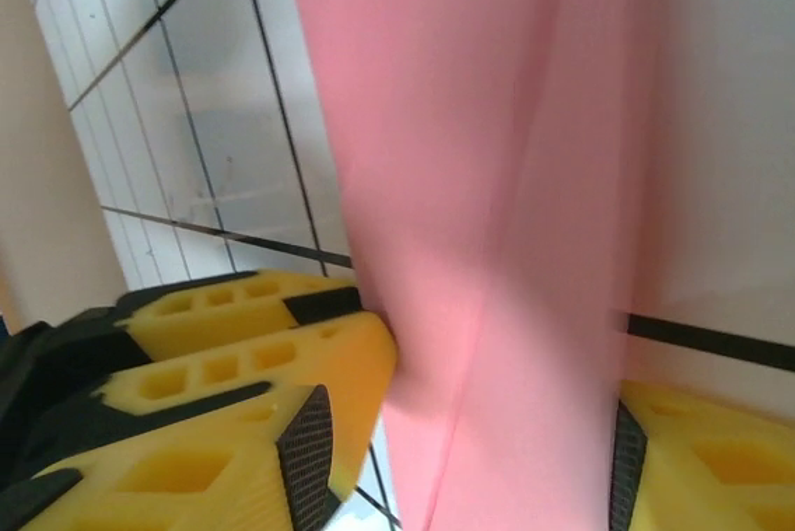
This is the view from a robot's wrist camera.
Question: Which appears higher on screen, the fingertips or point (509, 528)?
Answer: the fingertips

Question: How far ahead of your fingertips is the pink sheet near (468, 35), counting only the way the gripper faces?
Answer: 3.4 centimeters

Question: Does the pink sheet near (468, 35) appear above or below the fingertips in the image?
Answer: above

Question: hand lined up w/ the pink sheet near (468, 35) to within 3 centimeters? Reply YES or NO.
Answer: NO

